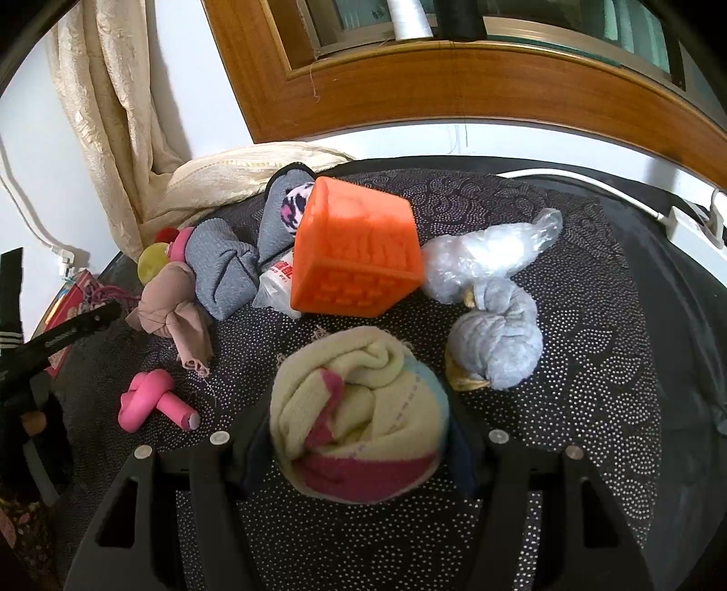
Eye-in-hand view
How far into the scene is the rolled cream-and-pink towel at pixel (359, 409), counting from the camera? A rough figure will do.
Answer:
The distance from the camera to the rolled cream-and-pink towel at pixel (359, 409) is 8 cm.
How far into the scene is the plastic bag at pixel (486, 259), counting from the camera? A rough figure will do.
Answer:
The distance from the camera to the plastic bag at pixel (486, 259) is 13 cm.
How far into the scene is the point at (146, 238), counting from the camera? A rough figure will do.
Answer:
The distance from the camera to the point at (146, 238) is 32 cm.
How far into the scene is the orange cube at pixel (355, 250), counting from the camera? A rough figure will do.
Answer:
The distance from the camera to the orange cube at pixel (355, 250) is 12 cm.
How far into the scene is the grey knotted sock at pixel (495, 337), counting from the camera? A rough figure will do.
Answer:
The distance from the camera to the grey knotted sock at pixel (495, 337) is 10 cm.
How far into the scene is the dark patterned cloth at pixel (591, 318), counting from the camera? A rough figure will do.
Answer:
The distance from the camera to the dark patterned cloth at pixel (591, 318) is 12 cm.
